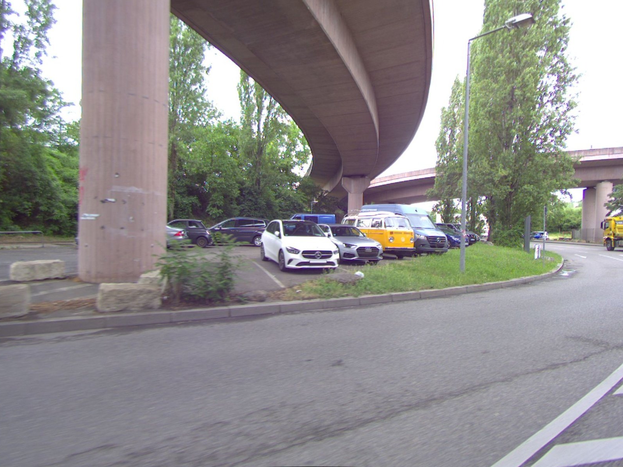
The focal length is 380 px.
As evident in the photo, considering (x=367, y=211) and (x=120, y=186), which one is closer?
(x=120, y=186)

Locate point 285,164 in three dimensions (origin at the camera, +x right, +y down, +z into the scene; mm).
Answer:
(-3411, -8779, 51210)

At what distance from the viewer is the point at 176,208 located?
3194cm

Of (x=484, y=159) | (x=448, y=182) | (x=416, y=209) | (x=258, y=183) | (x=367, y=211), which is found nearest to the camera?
(x=367, y=211)

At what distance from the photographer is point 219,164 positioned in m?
34.2

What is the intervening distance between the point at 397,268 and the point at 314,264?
2.77 m

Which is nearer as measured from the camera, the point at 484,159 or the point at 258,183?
the point at 484,159

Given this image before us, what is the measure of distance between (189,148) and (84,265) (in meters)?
29.8

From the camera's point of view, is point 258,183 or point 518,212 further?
point 258,183

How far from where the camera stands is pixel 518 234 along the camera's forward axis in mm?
35528

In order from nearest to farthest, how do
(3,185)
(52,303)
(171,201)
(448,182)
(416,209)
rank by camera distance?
(52,303)
(416,209)
(3,185)
(171,201)
(448,182)

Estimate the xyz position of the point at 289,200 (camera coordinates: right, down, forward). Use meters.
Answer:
(-2.70, -3.94, 47.79)

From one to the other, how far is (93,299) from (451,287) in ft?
29.7

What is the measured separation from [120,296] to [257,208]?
32.9 meters

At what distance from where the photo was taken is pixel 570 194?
35986mm

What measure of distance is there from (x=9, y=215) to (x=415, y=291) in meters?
22.6

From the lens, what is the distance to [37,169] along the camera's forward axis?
21990 mm

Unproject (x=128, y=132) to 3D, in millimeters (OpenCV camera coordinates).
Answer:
(-4242, -2244, 8966)

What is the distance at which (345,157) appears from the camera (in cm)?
4284

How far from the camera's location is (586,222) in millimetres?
62813

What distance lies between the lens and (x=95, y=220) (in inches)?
348

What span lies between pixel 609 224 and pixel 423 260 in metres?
36.1

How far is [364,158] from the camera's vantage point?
44.0 m
